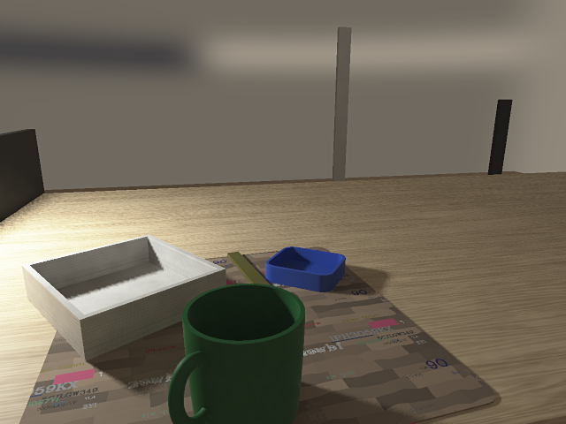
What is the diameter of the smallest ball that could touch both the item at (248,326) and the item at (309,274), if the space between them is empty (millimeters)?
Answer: 167
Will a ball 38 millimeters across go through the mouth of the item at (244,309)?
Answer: yes
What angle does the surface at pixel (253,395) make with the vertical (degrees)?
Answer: 3
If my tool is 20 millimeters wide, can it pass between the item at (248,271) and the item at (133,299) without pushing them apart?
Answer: yes
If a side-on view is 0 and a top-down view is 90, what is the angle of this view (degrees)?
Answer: 15
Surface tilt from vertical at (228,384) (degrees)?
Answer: 2
